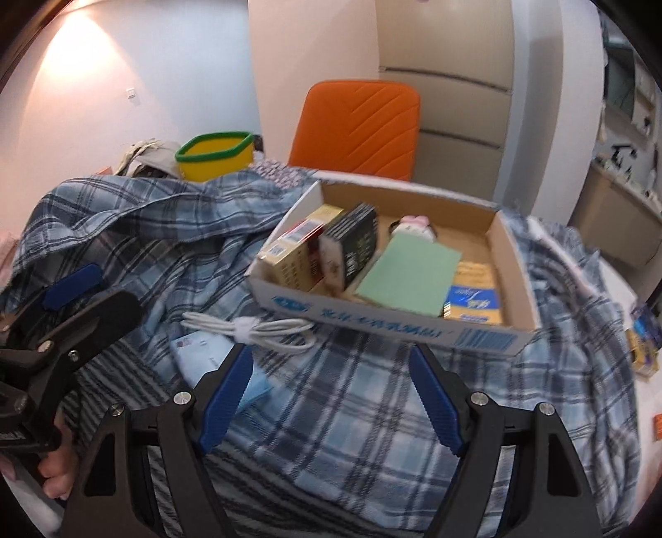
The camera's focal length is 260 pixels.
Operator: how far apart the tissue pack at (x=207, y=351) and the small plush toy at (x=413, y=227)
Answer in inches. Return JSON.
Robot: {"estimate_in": 9}
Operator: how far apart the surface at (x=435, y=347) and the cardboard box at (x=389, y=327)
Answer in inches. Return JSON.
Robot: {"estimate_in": 2}
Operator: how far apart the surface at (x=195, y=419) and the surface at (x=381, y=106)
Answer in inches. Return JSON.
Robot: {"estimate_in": 24}
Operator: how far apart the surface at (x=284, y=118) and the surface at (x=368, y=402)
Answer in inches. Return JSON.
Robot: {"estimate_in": 69}
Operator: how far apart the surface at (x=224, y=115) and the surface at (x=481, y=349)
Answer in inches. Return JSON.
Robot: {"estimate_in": 131}
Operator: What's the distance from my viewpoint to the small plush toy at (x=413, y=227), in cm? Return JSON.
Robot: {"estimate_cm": 25}
